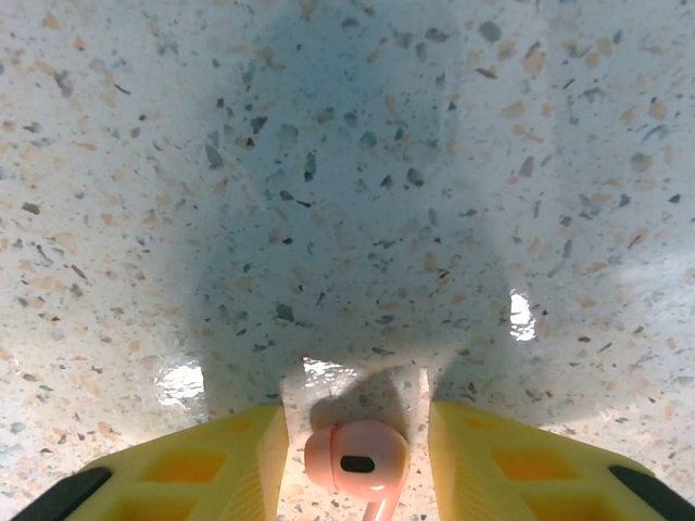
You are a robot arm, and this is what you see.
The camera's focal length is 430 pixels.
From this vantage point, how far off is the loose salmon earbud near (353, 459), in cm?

It's about 8.1 centimetres away.

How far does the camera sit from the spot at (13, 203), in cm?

I'd say 7.4 centimetres.

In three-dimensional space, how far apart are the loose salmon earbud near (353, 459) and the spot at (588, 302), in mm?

That's roughly 54 millimetres.

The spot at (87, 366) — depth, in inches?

Close to 3.4 inches.

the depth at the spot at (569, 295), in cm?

8.1 centimetres from the camera.

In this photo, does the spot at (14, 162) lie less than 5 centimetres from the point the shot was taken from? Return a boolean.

false

